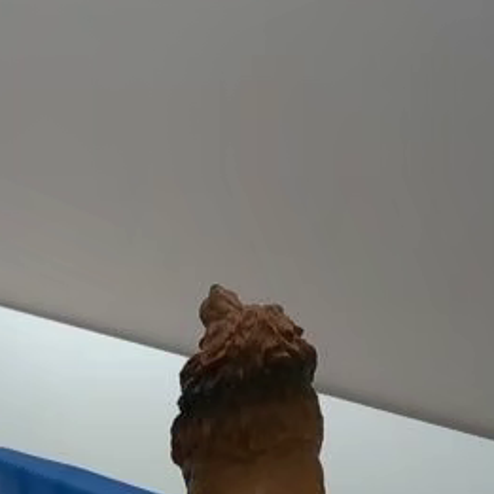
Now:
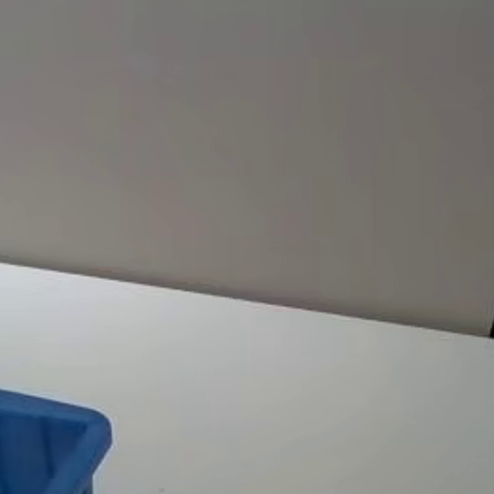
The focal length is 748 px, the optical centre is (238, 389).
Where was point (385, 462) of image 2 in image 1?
out of view
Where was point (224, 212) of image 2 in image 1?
[406, 335]
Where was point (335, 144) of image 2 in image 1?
out of view
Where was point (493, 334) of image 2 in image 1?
out of view
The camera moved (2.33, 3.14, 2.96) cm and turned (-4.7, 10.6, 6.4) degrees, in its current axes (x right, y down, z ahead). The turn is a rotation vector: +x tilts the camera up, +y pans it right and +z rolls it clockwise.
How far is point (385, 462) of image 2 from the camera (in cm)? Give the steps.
Same point in image 1: out of view, so can't triangulate
Depth ≈ 40.7 cm
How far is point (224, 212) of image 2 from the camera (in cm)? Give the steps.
Same point in image 1: (406, 335)
Lens distortion: small
With the camera's turn undone = (406, 335) rotated by (4.7, -10.6, -6.4) degrees = (256, 264)
Shift in y = 264 − 212 = 52 px
Pixels from centre = 264 − 389 = -125 px
Depth = (focal length × move down − pixels from centre × move ahead) ÷ shift = (748 × 3.14 − (-125) × 2.96) ÷ 52 = (2348.72 − (-370)) ÷ 52 = 2718.72 ÷ 52 = 52.3 cm
